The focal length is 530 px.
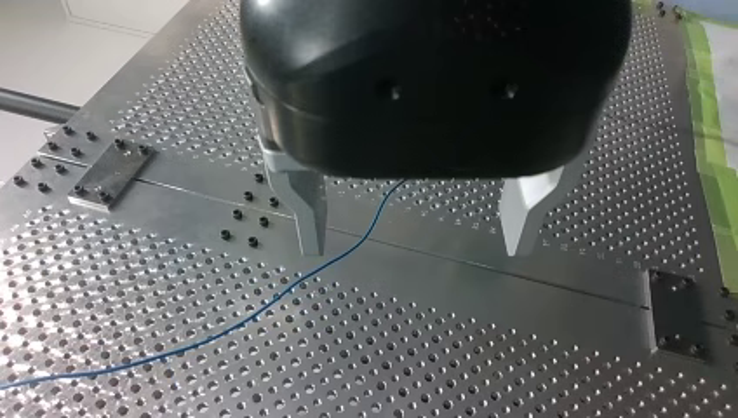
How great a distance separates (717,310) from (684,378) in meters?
0.103

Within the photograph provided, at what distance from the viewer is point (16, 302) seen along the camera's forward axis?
1.609ft

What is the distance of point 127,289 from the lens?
20.06 inches

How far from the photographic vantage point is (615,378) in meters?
0.495

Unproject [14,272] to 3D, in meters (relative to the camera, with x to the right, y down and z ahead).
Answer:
(-0.347, 0.045, 0.510)

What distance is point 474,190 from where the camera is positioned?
0.637 meters

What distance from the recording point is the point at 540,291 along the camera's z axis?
0.550m

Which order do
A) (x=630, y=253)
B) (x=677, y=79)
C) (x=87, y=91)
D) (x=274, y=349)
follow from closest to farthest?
(x=274, y=349) → (x=630, y=253) → (x=677, y=79) → (x=87, y=91)

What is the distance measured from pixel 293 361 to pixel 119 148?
0.342m

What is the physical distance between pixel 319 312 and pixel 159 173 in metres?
0.261

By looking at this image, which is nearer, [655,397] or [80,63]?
[655,397]

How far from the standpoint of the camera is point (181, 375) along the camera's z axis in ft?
1.510

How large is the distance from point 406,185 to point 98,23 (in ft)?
6.106

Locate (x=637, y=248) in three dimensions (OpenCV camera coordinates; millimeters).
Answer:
(297, 26, 601)

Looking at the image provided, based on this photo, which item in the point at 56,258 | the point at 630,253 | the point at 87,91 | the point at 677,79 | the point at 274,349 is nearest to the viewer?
the point at 274,349

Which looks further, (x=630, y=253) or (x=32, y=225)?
(x=630, y=253)

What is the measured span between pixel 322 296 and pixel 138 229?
8.28 inches

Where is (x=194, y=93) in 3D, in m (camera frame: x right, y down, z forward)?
(-0.241, -0.177, 0.708)

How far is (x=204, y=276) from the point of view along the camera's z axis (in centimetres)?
52.7

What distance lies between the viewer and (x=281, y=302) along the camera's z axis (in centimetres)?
51.5

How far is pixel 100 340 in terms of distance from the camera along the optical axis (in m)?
0.474

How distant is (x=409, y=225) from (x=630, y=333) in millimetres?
249

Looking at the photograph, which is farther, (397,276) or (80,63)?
(80,63)
